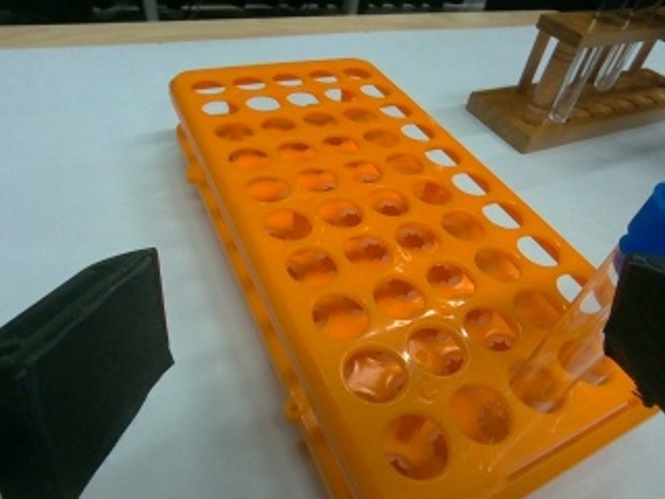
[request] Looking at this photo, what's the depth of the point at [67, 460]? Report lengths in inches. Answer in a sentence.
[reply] That's 2.4in.
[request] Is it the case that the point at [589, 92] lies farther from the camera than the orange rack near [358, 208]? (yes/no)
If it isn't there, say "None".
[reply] Yes.
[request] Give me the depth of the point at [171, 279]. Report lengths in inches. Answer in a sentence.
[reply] The point at [171, 279] sits about 8.2in away.
